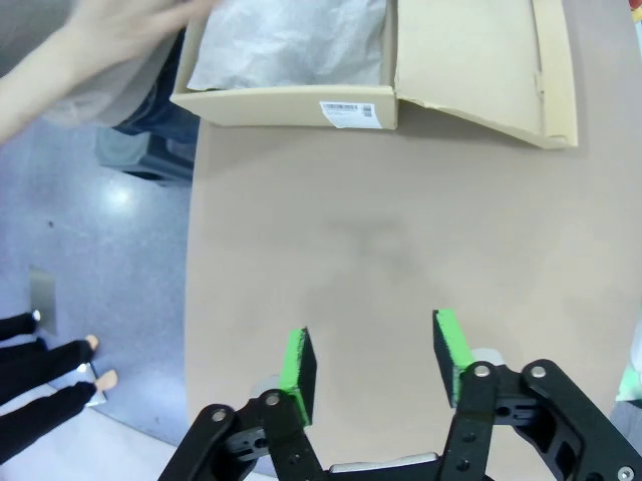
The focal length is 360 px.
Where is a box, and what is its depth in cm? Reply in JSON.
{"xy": [489, 64], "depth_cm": 35.6}
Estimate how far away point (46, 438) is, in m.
1.666
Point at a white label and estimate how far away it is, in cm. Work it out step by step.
Position in the image: (344, 114)
Opposite edges: (324, 114), (377, 116)
Apparent span = sqrt((377 - 324)**2 + (116 - 114)**2) = 53 px
Real span ~ 5.1 cm
Depth = focal length * real span / apparent span = 360 * 5.1 / 53 = 34.6 cm
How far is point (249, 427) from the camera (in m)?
0.093
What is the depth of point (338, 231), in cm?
40.4
